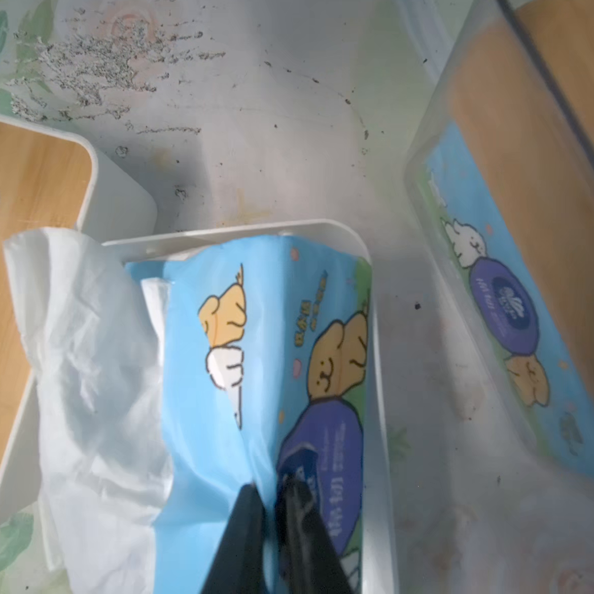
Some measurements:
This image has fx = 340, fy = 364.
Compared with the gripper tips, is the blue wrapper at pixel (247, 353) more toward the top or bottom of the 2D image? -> top
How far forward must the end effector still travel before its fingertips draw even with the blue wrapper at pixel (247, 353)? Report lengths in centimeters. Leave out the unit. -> 1.3
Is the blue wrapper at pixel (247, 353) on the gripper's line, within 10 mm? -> no
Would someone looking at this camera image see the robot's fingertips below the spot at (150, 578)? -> no
